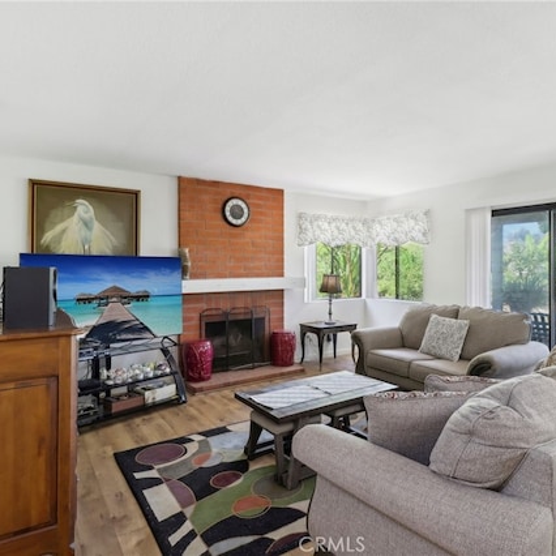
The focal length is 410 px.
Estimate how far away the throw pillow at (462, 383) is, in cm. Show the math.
Edge pixels: (424, 382), (498, 383)
Real span ≈ 29.4 cm
Span in pixels = √((498 - 424)² + (383 - 382)²) = 74 px
Depth = focal length × real span / span in pixels = 410 × 29.4 / 74 = 162.9 cm
